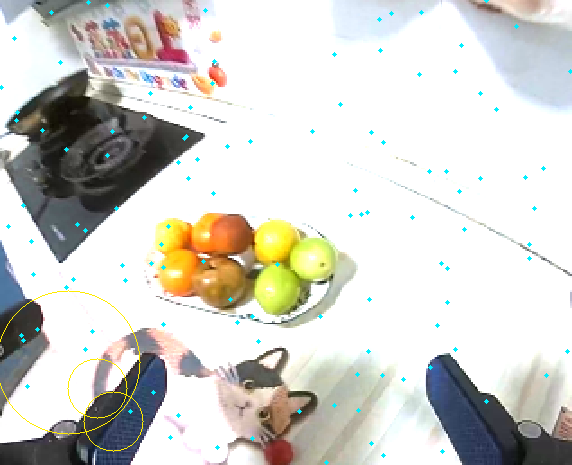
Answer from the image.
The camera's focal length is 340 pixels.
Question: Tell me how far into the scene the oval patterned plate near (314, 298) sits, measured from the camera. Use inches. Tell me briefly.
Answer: About 16 inches from the camera.

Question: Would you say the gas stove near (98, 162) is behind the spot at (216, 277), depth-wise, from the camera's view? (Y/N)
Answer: Y

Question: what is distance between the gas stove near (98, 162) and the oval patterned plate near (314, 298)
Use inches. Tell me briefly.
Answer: Straight line: 23 inches.

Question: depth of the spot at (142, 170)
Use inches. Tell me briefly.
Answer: The camera is 26 inches from the spot at (142, 170).

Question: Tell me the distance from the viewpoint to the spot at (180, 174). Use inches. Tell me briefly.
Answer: It's about 25 inches away.

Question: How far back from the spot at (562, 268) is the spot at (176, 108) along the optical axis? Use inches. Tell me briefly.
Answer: My estimate is 17 inches.

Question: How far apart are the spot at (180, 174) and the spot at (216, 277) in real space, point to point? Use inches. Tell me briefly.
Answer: It comes to 13 inches.

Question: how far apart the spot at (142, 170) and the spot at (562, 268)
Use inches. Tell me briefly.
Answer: Somewhere around 31 inches.

